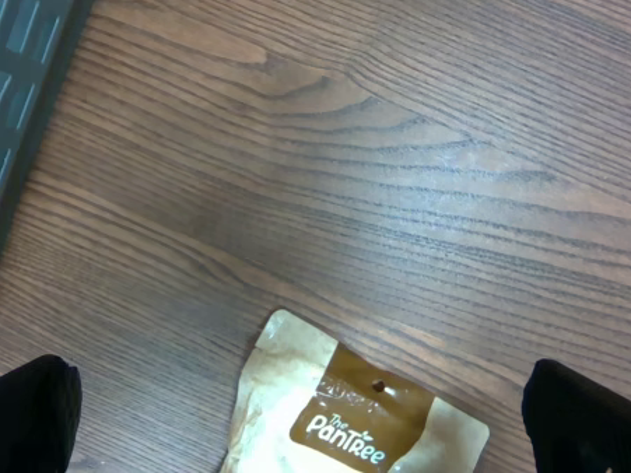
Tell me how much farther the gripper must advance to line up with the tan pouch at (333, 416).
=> Something like 12.4 centimetres.
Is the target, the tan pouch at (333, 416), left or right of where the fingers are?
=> right
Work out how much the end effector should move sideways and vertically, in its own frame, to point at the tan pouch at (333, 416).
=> You'd move 2.6 centimetres to the right and 15.4 centimetres down.
